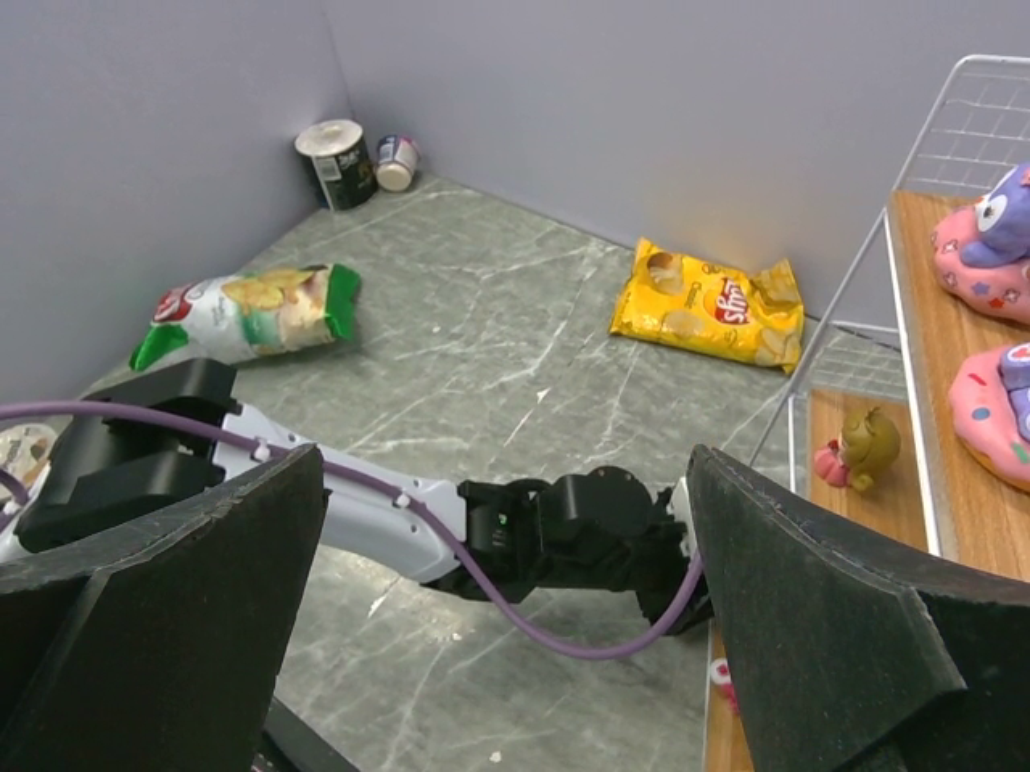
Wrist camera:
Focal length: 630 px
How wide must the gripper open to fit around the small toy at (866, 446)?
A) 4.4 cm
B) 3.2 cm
B
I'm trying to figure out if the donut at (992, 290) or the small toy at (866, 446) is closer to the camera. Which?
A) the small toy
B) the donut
B
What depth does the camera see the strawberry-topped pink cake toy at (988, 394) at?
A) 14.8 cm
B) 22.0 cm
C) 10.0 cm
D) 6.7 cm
B
